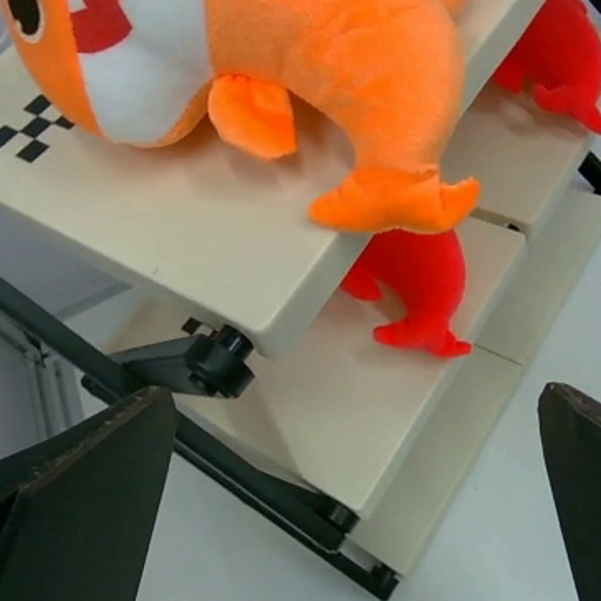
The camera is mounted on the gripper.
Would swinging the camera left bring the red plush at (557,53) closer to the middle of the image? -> No
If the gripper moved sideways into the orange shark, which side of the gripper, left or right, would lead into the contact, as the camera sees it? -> Left
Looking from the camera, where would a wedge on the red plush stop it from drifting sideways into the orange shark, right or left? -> Left
